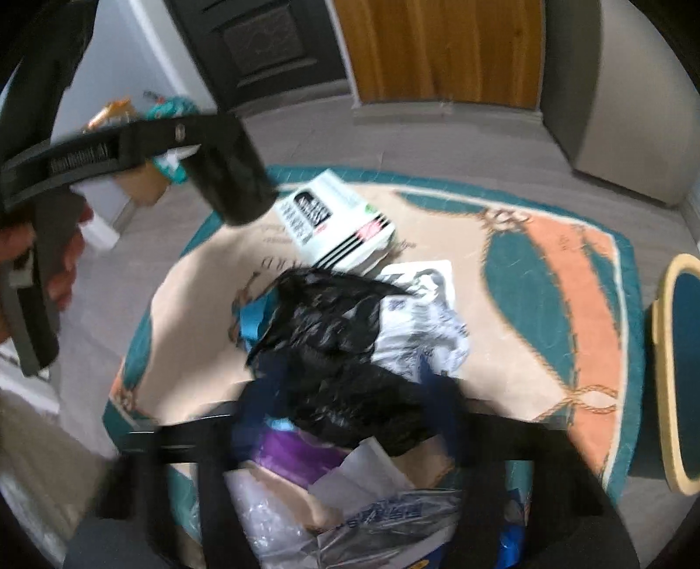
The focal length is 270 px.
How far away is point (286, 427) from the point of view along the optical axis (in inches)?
5.87

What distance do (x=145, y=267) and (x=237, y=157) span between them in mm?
750

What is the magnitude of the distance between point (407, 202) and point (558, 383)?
205mm

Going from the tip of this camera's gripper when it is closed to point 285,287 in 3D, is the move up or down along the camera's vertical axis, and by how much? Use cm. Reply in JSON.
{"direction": "up", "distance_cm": 3.8}

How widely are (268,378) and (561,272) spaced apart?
22.8 cm

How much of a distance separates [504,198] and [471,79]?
650 mm

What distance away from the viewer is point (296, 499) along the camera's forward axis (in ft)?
0.458

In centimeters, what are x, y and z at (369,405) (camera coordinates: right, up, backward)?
(0.9, -5.6, -12.2)

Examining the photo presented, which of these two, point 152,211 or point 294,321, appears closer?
point 294,321

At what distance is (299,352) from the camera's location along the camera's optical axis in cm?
13.1

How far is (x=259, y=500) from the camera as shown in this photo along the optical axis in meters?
0.137

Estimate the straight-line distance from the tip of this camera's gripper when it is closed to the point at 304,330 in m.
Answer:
0.031

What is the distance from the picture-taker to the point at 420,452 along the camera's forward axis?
14.4 centimetres

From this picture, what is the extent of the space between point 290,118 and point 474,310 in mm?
1144

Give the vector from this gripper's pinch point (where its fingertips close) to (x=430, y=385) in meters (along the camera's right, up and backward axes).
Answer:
(0.029, 0.000, 0.034)

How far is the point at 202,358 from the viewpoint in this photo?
21.2 cm

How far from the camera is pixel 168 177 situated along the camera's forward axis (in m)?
0.918

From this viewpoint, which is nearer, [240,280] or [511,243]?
[511,243]

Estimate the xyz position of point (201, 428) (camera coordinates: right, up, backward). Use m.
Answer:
(-0.044, -0.040, -0.062)

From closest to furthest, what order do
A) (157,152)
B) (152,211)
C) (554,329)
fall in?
(157,152) < (554,329) < (152,211)

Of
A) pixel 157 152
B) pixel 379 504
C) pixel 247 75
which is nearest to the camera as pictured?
pixel 157 152

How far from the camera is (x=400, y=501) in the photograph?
100 millimetres

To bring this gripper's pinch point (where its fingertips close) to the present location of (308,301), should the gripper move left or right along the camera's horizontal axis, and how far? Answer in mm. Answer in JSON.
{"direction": "left", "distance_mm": 24}

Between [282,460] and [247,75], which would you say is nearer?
[282,460]

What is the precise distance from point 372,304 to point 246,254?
173mm

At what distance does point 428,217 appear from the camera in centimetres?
23.2

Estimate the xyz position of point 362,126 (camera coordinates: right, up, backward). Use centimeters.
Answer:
(4.1, 54.7, -78.6)
